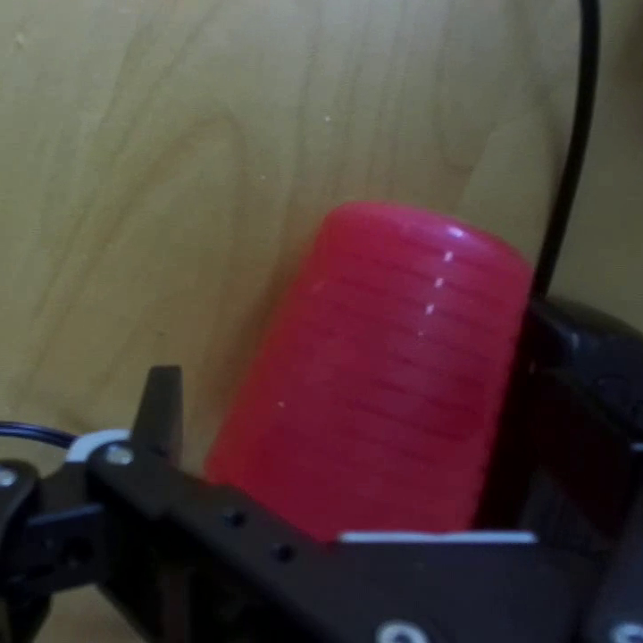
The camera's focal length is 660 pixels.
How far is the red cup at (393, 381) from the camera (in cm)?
16.8
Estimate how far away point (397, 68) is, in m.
0.202
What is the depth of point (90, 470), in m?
0.111
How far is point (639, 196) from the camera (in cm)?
21.4
